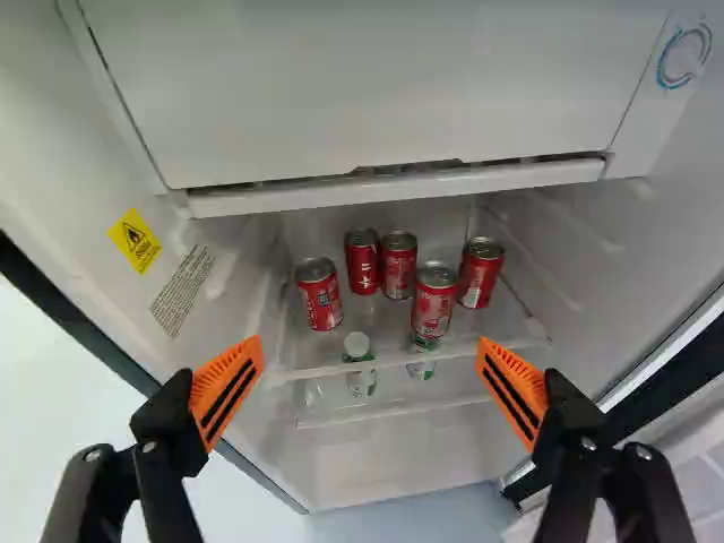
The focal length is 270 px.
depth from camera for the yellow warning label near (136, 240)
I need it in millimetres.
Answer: 165 mm.
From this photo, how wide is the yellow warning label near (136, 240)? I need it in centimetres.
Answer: 3.2 cm.
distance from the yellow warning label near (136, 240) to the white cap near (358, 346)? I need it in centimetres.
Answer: 31.5 cm.
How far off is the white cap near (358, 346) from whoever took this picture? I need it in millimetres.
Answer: 426 mm.
